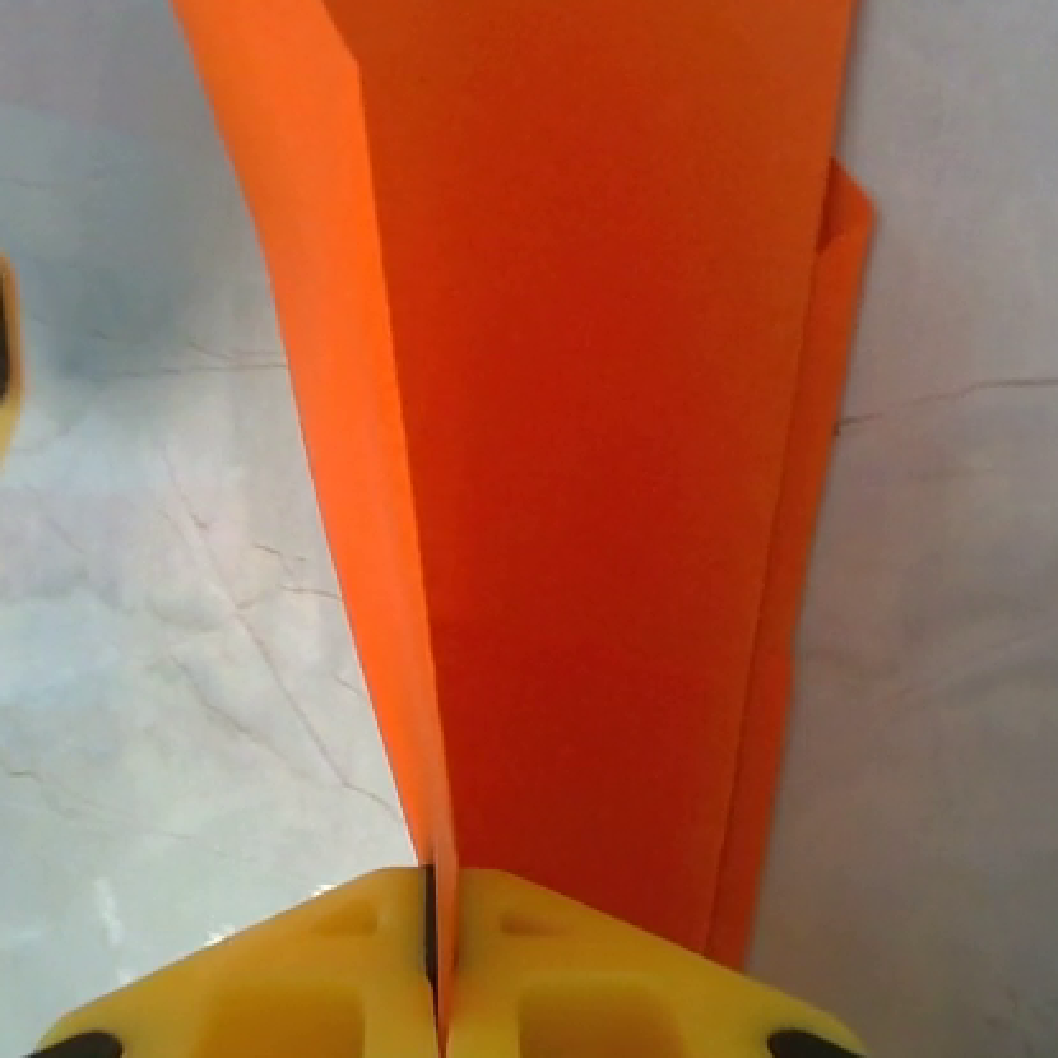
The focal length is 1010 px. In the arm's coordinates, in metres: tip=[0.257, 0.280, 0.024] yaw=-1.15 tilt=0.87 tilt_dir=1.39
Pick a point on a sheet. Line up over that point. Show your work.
Sheet: pixel (618, 391)
Going straight down, the gripper lands at: (546, 881)
Error right in the picture ≈ 0.016 m
Error up in the picture ≈ 0.048 m
Picture right, in the arm's axes = (cos(yaw), sin(yaw)) = (cos(-1.15), sin(-1.15)) = (0.408, -0.913)
Picture up, in the arm's axes = (-sin(yaw), cos(yaw)) = (0.913, 0.408)
Move = error right × picture right + error up × picture up = 0.016 × (0.408, -0.913) + 0.048 × (0.913, 0.408) = (0.050, 0.005) m
Target = tip + move = (0.257, 0.280) + (0.050, 0.005) = (0.307, 0.285) m
Distance to move = √(0.050² + 0.005²) = 0.050 m
Lined up before moving (within 0.02 m)? 0.050 ≥ 0.02, so no
